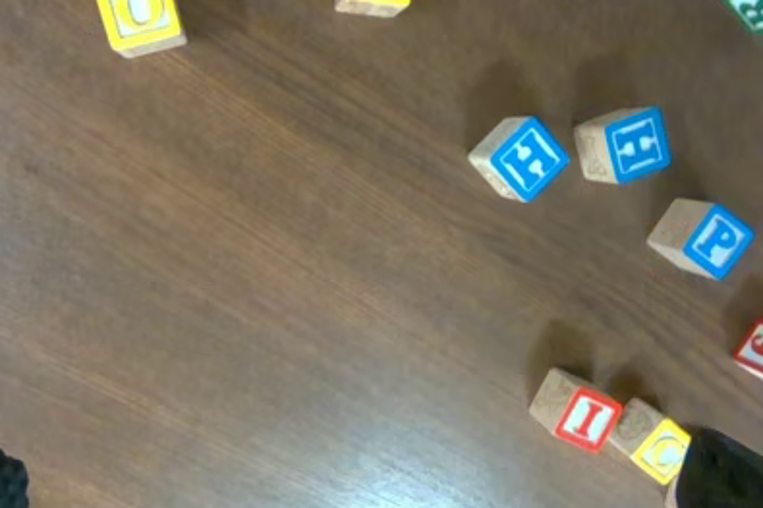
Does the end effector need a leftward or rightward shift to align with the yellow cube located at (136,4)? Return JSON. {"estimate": "left"}
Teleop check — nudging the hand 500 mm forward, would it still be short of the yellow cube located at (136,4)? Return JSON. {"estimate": false}
